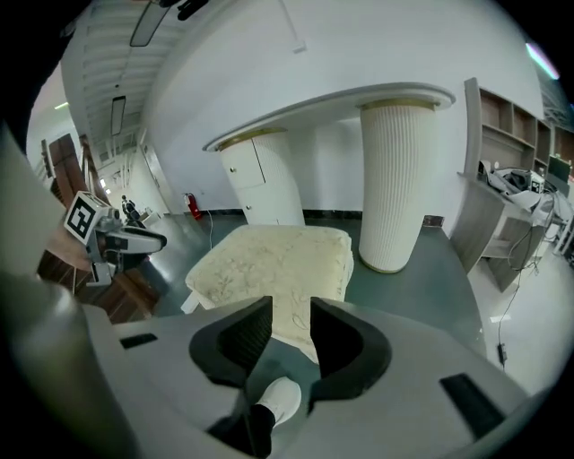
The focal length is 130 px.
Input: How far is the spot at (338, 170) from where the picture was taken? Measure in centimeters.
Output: 79.6 cm
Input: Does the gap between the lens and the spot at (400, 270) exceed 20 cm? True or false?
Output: true
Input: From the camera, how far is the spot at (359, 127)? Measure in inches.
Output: 23.8 in
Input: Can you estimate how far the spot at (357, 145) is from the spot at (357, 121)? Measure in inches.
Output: 5.4 in
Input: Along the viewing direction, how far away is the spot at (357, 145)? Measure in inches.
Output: 26.2 in
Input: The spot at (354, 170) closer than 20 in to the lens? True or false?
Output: false
